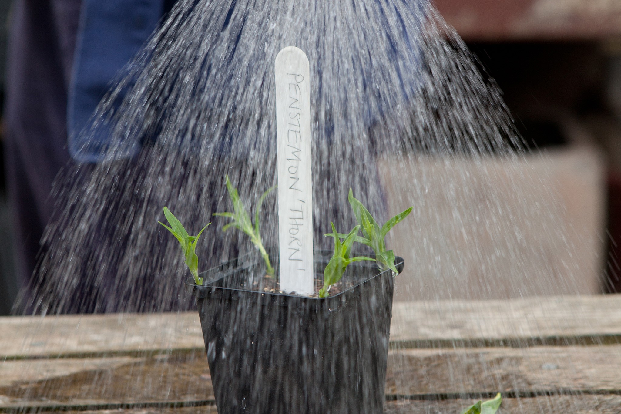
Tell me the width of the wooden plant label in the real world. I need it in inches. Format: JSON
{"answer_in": 0.6}
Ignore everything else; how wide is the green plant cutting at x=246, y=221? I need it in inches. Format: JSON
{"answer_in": 1.5}
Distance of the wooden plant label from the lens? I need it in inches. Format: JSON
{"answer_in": 15.5}
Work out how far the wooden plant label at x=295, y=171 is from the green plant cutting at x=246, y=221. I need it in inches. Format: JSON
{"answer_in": 2.8}
